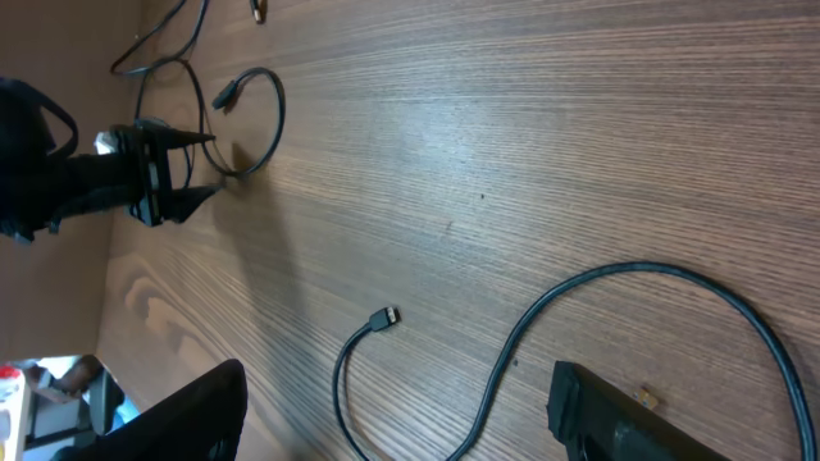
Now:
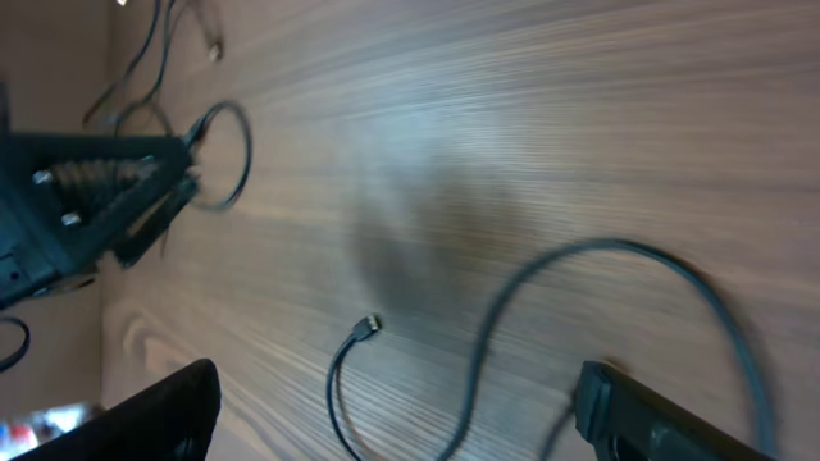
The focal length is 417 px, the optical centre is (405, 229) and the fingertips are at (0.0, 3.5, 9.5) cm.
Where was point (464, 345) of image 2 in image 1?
[487, 350]
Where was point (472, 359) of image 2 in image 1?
[495, 366]
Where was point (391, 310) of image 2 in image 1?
[411, 303]
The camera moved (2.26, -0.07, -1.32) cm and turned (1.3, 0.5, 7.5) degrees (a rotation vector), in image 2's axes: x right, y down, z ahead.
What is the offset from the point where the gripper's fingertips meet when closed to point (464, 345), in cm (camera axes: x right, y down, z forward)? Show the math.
Match in image 1: (487, 350)
Lens distortion: small
Without the rotation = (487, 350) rotated by (-1.3, -0.5, -7.5) degrees = (500, 348)
Shift in x = 500 - 464 = 36 px
Pixels from centre = 500 - 405 = 95 px
Depth = (focal length · move right - pixels from centre · move ahead) / shift = (417 · 2.26 - 95 · (-1.32)) / 36 = (942.42 - (-125.4)) / 36 = 1067.82 / 36 = 29.7 cm
Right of the camera = (x - centre x) · depth / focal length = (464 - 405) · 29.7 / 417 = 4.2 cm
Down from the camera = (y - centre y) · depth / focal length = (345 - 229) · 29.7 / 417 = 8.3 cm
Offset = (right, down, depth) - fingertips = (4.2, 8.3, 29.7) - (0.0, 3.5, 9.5) = (4.2, 4.8, 20.2) cm
Between the fingers? no
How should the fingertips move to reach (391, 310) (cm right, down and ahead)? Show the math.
Match in image 1: (411, 303)
Lens distortion: small
Without the rotation = (411, 303) rotated by (-1.3, -0.5, -7.5) degrees = (418, 312)
Shift in x = 418 - 391 = 27 px
Pixels from centre = 418 - 405 = 13 px
Depth = (focal length · move right - pixels from centre · move ahead) / shift = (417 · 2.26 - 13 · (-1.32)) / 27 = (942.42 - (-17.16)) / 27 = 959.58 / 27 = 35.5 cm
Right of the camera = (x - centre x) · depth / focal length = (391 - 405) · 35.5 / 417 = -1.2 cm
Down from the camera = (y - centre y) · depth / focal length = (310 - 229) · 35.5 / 417 = 6.9 cm
Offset = (right, down, depth) - fingertips = (-1.2, 6.9, 35.5) - (0.0, 3.5, 9.5) = (-1.2, 3.4, 26.0) cm
Between the fingers? no
